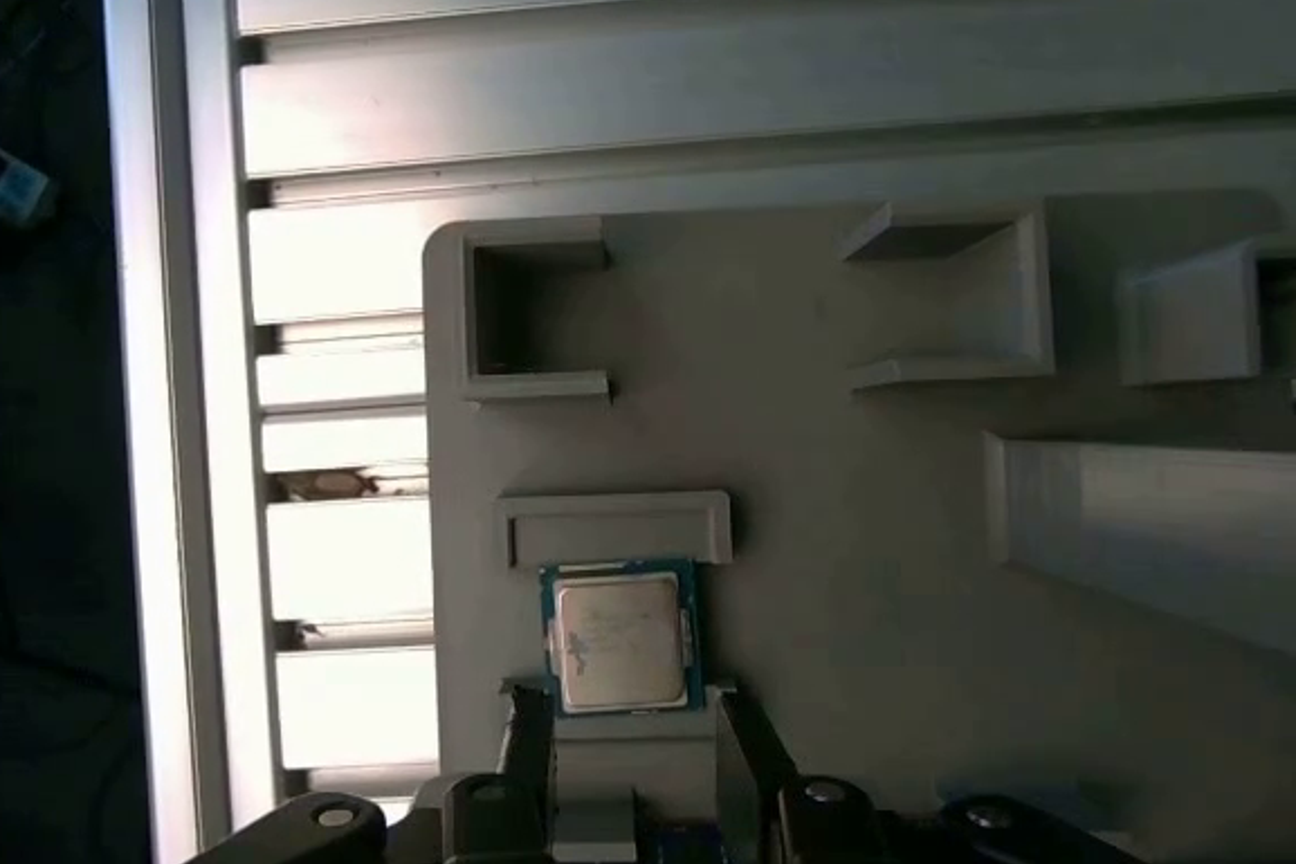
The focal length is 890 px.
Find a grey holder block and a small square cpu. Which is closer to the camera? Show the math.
Grey holder block: at (1214, 313), depth ≈ 19.2 cm
Small square cpu: at (618, 624), depth ≈ 21.3 cm
Depths: 19.2 < 21.3
Answer: grey holder block
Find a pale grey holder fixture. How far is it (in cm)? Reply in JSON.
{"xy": [510, 256], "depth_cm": 20.7}
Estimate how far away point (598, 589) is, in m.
0.21
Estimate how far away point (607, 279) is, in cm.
22.8
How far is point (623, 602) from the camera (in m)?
0.21
